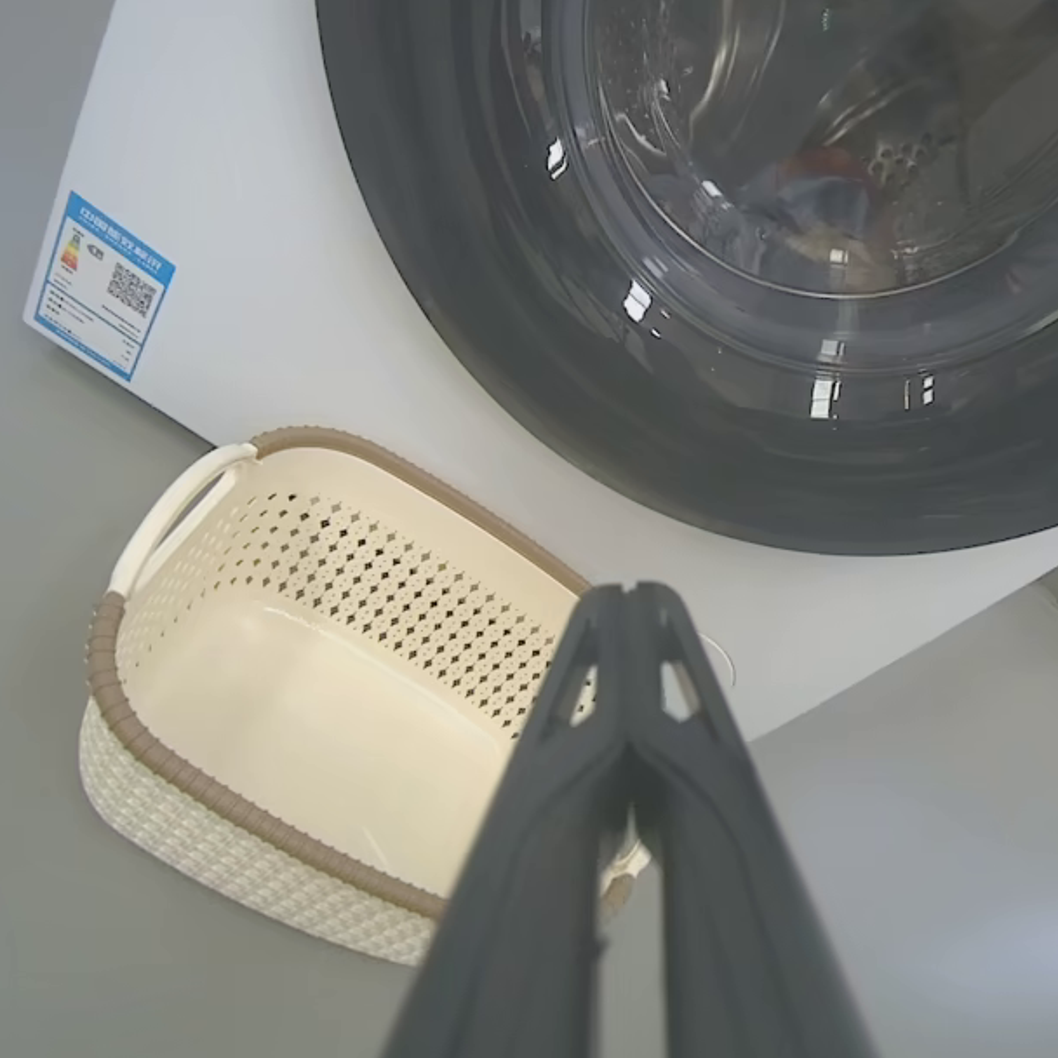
Q1. Using a camera-centered coordinate system with x forward, y left, z up, where is the small white code sticker, in centimetres?
A1. (49.1, 32.3, 10.8)

